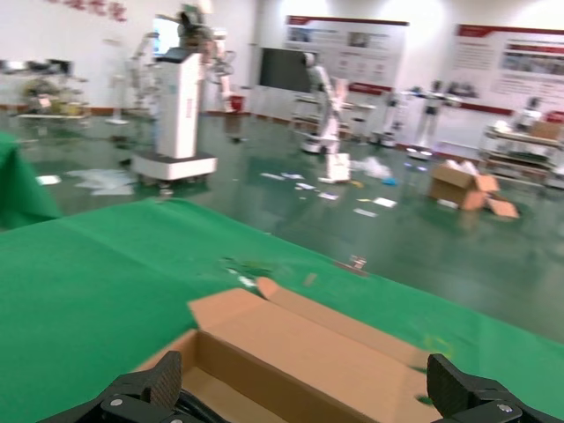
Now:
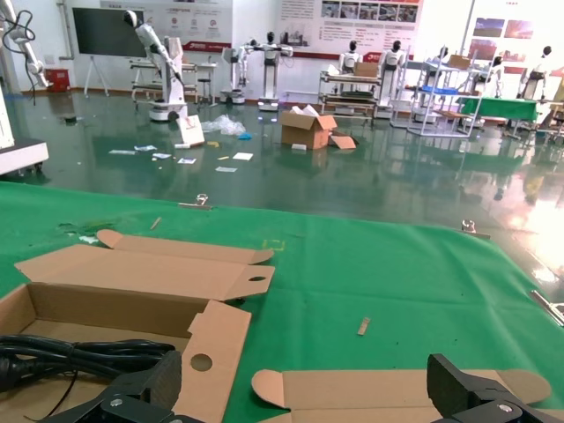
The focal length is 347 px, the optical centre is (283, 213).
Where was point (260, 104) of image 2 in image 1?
[410, 150]
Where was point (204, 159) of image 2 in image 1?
[345, 198]
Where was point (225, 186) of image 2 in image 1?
[359, 229]
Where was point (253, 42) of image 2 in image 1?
[417, 89]
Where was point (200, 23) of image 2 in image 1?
[367, 67]
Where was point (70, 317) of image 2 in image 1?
[223, 376]
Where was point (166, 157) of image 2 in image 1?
[309, 188]
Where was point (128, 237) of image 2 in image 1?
[283, 290]
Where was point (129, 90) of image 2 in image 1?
[288, 120]
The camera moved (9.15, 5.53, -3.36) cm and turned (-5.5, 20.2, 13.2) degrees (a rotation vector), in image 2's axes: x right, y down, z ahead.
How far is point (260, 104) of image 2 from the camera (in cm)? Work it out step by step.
In image 1: (410, 150)
Lens distortion: small
Without the rotation = (410, 150) rotated by (5.5, -20.2, -13.2) degrees = (264, 106)
Shift in x = 264 − 260 = 4 px, too small to triangulate
Estimated depth ≈ 570.5 cm
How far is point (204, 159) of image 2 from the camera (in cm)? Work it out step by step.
In image 1: (345, 198)
Lens distortion: small
Without the rotation = (345, 198) rotated by (5.5, -20.2, -13.2) degrees = (213, 165)
Shift in x = 213 − 204 = 9 px, too small to triangulate
Estimated depth ≈ 350.0 cm
